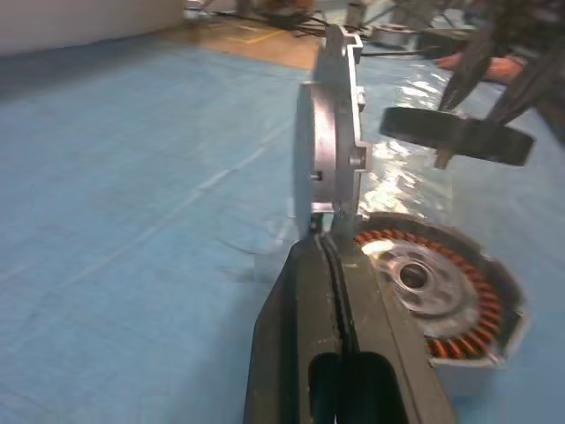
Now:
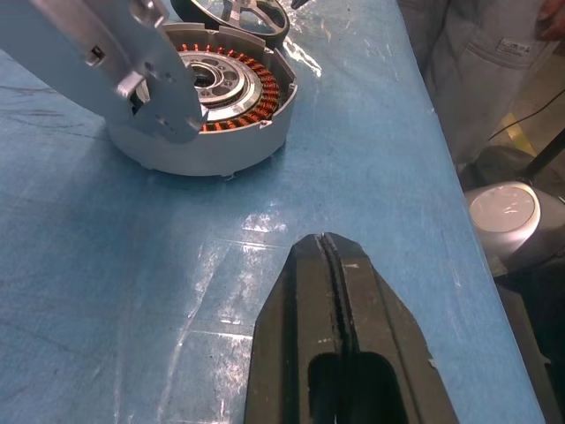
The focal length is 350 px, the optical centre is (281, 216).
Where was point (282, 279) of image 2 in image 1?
on the gripper
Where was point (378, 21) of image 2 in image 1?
[561, 194]
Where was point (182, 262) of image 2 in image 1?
out of view
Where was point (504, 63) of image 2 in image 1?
out of view
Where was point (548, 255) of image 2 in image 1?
out of view
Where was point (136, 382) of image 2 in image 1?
out of view
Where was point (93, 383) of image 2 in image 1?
out of view
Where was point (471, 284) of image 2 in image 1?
out of view
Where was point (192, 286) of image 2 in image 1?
out of view
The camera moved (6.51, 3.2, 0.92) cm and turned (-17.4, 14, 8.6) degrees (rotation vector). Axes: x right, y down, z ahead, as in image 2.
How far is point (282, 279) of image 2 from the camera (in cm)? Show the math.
Match in image 1: it moves with the camera, so can't triangulate
Depth ≈ 7.8 cm
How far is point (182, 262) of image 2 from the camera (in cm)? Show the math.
Match in image 1: out of view, so can't triangulate
Depth ≈ 13.6 cm
